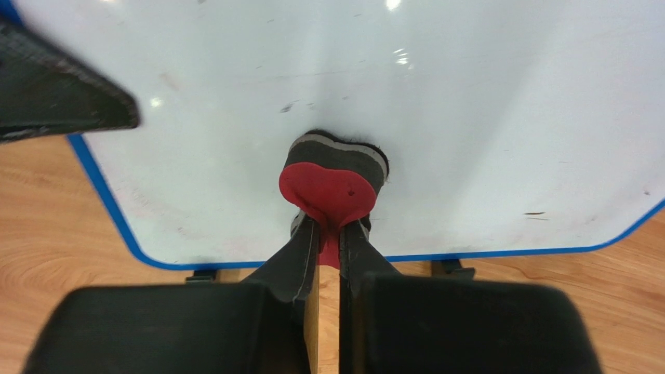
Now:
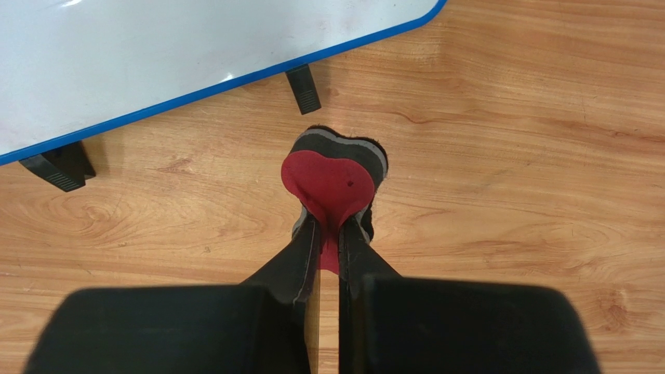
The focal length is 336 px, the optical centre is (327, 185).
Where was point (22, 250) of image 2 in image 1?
hidden
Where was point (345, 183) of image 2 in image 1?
moved
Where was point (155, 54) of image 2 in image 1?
hidden
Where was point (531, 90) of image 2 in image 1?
[628, 264]
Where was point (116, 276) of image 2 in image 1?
out of view
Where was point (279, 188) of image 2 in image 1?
hidden
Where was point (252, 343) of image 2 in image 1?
on the gripper
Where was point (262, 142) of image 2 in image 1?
hidden
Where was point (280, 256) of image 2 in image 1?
on the gripper
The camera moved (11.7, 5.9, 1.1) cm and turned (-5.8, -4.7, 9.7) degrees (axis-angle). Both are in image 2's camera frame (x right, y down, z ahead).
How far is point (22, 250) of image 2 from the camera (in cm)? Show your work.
Same point in image 1: hidden, so can't triangulate
Estimated depth ≈ 22.3 cm
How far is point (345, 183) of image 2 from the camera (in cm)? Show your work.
Same point in image 1: it moved, so can't triangulate
Estimated depth ≈ 12.1 cm
